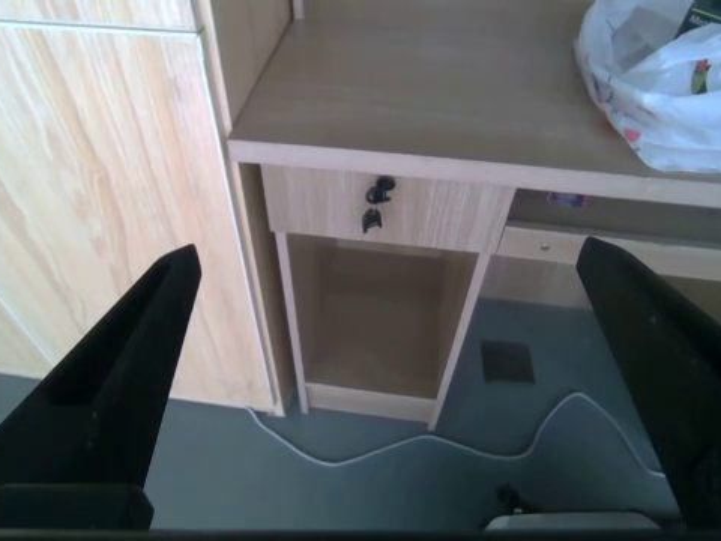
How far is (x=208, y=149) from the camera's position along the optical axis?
0.55 meters

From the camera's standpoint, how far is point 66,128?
1.770ft

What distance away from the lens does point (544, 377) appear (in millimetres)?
1116

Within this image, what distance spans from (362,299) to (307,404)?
10.01 inches

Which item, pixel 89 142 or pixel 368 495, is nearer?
pixel 89 142

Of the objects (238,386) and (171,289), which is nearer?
(171,289)

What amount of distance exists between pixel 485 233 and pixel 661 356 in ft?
1.73

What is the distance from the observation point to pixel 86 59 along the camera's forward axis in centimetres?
48.0

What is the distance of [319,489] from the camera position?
3.108 feet

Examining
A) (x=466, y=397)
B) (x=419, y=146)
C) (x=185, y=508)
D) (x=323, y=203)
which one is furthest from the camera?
(x=466, y=397)

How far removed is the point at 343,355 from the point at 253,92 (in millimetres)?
572

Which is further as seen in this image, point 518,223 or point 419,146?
point 518,223

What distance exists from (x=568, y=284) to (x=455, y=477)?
20.69 inches

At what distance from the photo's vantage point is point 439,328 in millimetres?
1036

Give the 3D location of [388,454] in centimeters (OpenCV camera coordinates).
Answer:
(5.5, 37.3, 99.5)

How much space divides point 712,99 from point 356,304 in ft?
2.39

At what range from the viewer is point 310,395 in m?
1.00

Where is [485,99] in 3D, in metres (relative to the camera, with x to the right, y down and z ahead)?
(0.151, -0.205, 0.608)

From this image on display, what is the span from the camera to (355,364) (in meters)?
1.00

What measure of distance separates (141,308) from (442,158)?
0.47 meters

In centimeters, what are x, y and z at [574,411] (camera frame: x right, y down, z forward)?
(45.6, 30.1, 107.0)

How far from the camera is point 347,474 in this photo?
967mm

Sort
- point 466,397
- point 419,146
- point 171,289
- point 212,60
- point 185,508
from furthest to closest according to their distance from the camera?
1. point 466,397
2. point 185,508
3. point 419,146
4. point 212,60
5. point 171,289
